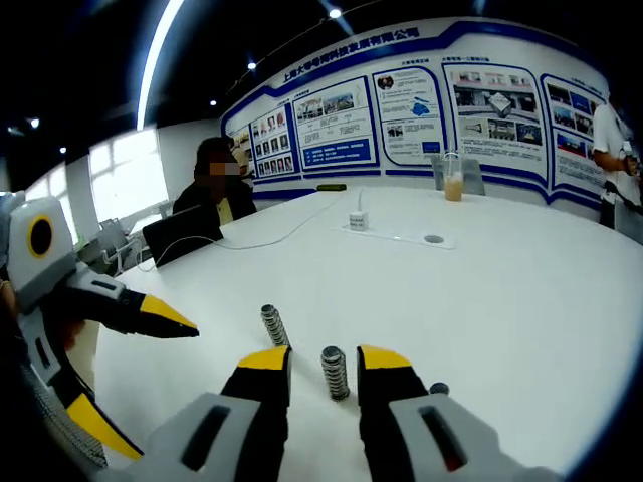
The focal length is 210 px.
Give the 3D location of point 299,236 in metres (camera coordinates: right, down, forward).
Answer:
(-0.060, -0.028, 0.494)

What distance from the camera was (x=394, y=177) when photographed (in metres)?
2.107

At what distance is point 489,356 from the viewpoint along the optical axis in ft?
0.429

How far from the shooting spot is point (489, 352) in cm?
13.5

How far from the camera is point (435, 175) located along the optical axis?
128.3cm

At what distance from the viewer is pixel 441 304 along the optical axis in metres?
0.214

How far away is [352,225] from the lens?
0.468m

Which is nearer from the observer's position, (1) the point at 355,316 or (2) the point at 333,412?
(2) the point at 333,412

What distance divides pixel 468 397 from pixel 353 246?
1.057ft

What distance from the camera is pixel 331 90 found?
204.2 cm

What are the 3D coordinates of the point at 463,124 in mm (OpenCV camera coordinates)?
(1258, -1131, 1365)

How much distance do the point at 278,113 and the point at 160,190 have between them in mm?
2863

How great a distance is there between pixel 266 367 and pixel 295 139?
10.270ft

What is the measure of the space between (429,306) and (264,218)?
2.057ft

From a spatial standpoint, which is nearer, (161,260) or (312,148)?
(161,260)

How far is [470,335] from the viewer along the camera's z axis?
0.162 m

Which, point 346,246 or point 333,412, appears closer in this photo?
point 333,412

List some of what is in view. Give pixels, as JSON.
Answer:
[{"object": "seated person", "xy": [217, 192]}]
